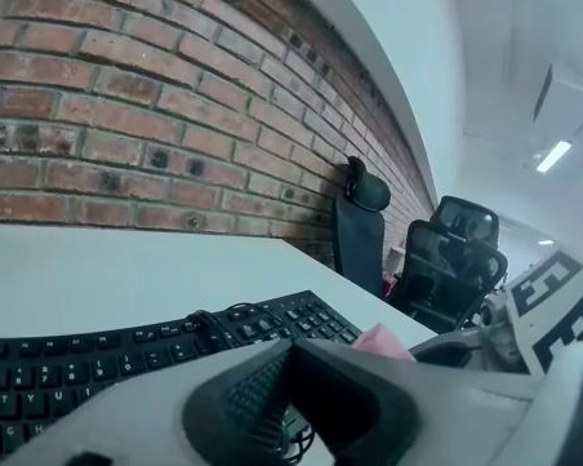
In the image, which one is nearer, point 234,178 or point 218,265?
point 218,265

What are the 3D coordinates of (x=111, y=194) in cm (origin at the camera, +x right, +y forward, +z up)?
(-33.7, 28.6, 7.9)

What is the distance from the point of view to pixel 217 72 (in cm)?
33.5

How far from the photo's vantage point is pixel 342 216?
56.4 cm

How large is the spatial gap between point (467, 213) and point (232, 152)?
0.972 m

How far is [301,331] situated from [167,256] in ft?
0.820

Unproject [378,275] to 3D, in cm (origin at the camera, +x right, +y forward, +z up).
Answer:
(38.5, 80.6, -18.5)

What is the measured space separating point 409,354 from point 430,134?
49.56 inches

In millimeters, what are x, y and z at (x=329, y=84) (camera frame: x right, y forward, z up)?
(123, 545, 479)

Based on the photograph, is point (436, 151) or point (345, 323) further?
point (436, 151)

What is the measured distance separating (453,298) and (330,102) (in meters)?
1.020

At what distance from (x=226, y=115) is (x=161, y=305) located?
39.8 centimetres

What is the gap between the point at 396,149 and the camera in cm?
103.6

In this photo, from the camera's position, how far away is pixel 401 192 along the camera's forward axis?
52.72 inches

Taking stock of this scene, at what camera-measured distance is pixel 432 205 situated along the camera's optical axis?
232.2cm

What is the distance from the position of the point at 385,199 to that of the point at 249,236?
1.971ft

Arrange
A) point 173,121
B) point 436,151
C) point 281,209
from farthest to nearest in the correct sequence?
1. point 436,151
2. point 281,209
3. point 173,121

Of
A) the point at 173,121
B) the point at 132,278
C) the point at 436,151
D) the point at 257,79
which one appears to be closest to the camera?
the point at 132,278

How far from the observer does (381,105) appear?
778mm

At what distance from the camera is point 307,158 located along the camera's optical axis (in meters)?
0.599

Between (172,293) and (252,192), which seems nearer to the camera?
(172,293)

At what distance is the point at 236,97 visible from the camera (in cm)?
38.6

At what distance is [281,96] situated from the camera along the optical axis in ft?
1.502
